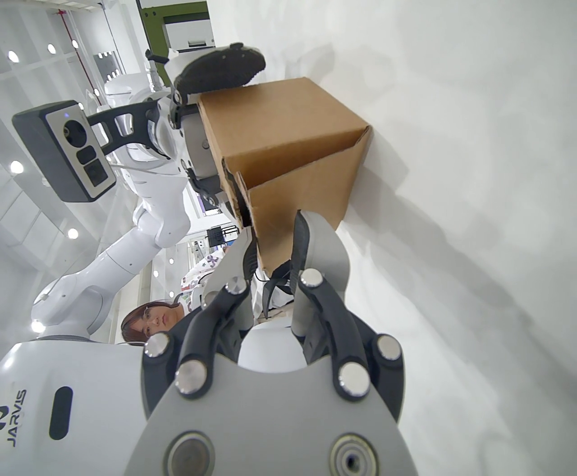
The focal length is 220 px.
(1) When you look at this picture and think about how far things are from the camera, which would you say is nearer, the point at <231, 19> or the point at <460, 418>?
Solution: The point at <460, 418>
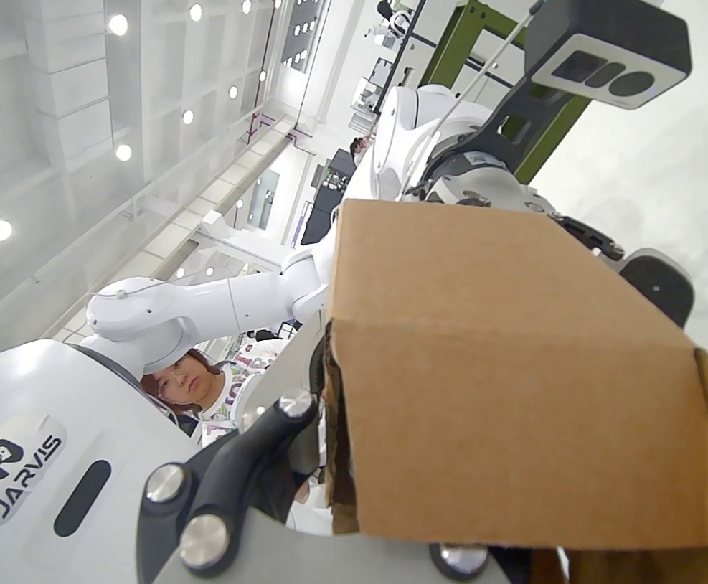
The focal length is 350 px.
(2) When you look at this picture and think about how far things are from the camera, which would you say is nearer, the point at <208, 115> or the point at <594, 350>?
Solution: The point at <594, 350>
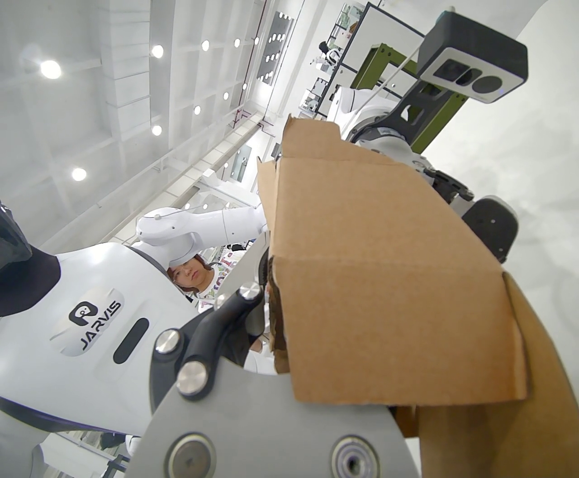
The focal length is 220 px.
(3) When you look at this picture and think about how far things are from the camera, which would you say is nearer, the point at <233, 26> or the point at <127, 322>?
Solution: The point at <127, 322>
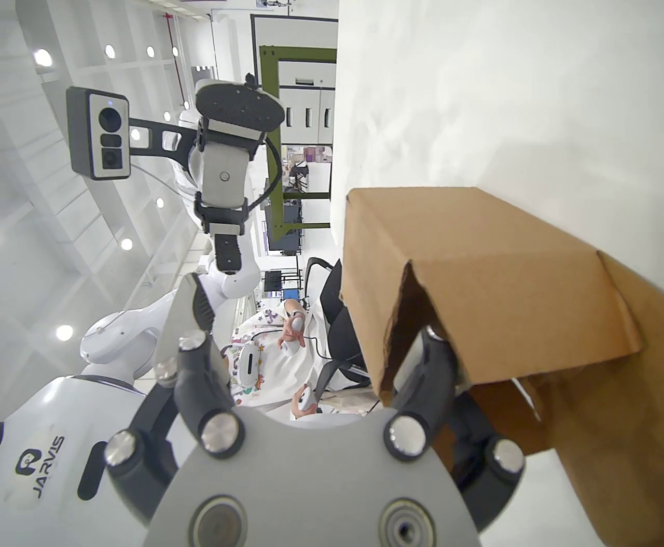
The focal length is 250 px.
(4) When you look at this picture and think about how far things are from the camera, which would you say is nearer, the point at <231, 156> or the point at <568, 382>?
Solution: The point at <568, 382>
